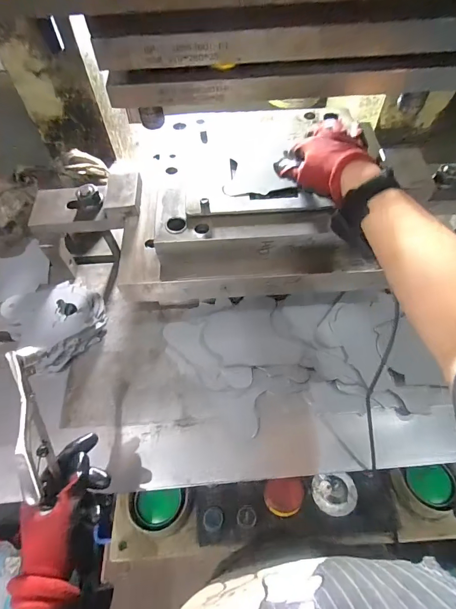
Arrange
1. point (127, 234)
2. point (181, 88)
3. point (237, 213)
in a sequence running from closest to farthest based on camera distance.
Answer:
point (181, 88) → point (237, 213) → point (127, 234)

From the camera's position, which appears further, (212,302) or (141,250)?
(212,302)

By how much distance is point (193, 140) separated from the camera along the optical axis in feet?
1.93

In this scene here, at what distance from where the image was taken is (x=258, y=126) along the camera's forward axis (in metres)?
0.60

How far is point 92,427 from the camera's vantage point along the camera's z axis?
549 millimetres

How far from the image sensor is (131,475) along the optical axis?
519 millimetres

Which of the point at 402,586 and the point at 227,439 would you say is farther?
the point at 227,439

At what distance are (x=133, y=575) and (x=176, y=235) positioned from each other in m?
0.48

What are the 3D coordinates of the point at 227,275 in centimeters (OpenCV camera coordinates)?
(0.0, -4.2, 52.3)

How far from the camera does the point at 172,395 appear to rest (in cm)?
57.0

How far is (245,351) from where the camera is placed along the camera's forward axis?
577mm

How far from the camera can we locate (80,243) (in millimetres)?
718

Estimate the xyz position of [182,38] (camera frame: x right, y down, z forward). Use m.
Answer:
(-0.035, -0.206, 0.281)

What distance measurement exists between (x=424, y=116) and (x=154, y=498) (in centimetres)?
96.0

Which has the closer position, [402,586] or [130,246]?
[402,586]

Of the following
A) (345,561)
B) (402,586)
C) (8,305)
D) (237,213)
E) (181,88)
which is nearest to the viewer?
(402,586)

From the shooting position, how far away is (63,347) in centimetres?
58.8

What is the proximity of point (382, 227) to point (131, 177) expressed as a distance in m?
0.42

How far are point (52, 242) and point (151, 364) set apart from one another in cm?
26.9

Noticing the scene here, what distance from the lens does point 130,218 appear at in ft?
1.87

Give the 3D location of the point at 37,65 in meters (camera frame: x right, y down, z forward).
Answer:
(-0.369, -0.463, 0.706)

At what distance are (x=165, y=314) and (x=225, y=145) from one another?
296mm

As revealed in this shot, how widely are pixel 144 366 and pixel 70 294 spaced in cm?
18.5
